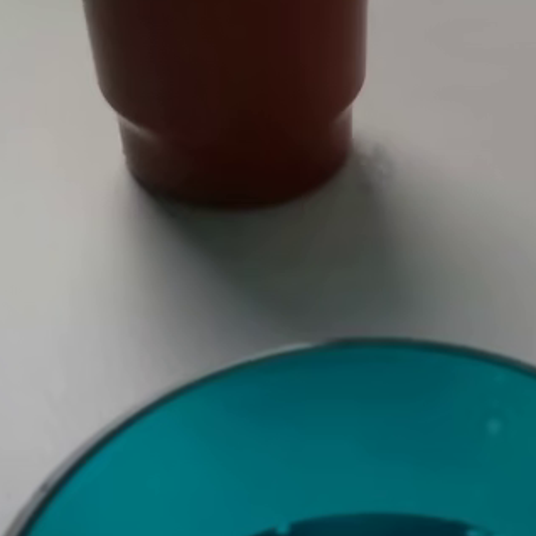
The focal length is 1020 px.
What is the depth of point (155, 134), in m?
0.269
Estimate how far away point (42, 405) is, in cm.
23.2
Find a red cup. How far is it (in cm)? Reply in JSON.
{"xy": [226, 2], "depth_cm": 23.9}
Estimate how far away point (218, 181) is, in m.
0.279
